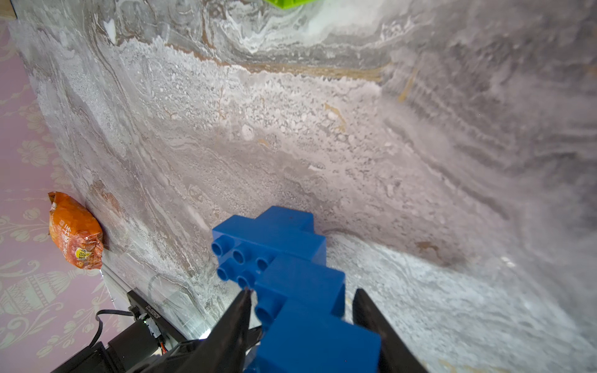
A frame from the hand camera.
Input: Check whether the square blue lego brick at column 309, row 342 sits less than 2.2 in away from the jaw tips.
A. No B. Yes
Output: B
